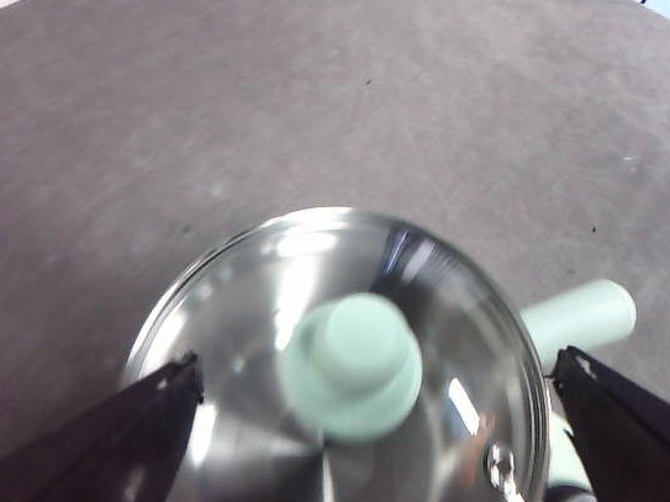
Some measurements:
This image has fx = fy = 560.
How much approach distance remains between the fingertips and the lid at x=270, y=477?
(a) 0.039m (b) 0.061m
a
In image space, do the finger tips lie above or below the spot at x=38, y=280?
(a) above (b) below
b
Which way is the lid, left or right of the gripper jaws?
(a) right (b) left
b
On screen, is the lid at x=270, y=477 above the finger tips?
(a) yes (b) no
b
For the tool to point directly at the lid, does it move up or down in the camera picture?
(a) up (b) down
b
